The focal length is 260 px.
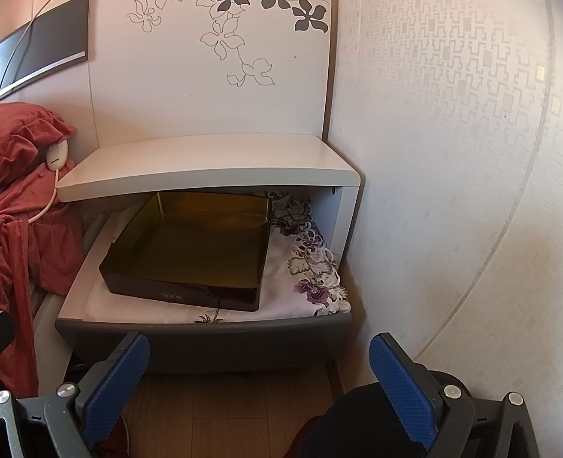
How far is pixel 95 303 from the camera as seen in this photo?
35.1 cm

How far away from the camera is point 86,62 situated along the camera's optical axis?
384mm

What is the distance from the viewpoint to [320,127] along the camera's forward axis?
0.605 m

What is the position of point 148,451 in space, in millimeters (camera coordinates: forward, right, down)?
(342, -268, 457)

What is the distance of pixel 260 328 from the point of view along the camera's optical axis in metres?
0.373

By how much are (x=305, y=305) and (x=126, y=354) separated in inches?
13.39

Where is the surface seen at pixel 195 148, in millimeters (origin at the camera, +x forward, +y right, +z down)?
(472, -164, -159)

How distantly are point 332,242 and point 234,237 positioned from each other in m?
0.207

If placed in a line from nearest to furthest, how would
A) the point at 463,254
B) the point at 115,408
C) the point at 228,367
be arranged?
the point at 115,408, the point at 463,254, the point at 228,367

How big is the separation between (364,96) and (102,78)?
1.821 ft

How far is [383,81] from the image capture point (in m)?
0.342

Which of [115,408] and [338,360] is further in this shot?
[338,360]

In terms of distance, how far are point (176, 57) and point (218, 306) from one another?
514 mm

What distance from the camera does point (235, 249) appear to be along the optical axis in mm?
523

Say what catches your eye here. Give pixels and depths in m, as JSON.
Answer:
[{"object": "floral cloth", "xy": [311, 273], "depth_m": 0.465}, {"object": "tin tray", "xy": [191, 252], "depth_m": 0.503}]

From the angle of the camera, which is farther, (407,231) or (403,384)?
(407,231)

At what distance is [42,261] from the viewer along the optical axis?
0.319 m

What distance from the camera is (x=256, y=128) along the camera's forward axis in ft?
1.897
